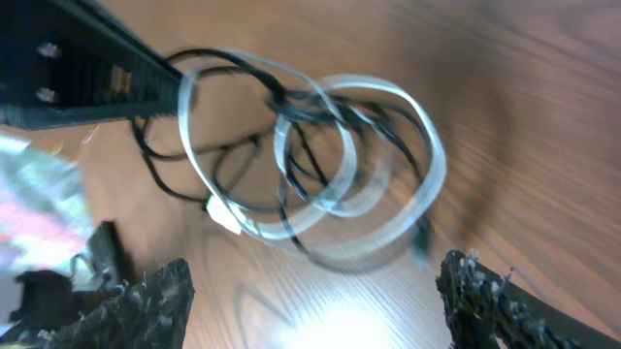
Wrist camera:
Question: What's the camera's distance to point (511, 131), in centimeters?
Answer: about 30.1 centimeters

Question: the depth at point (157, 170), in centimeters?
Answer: about 61.2 centimeters

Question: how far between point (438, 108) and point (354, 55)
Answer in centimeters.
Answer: about 15.1 centimeters

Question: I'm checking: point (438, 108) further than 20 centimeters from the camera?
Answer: yep

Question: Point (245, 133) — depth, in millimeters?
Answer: about 508 millimeters

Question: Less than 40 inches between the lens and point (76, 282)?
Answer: yep

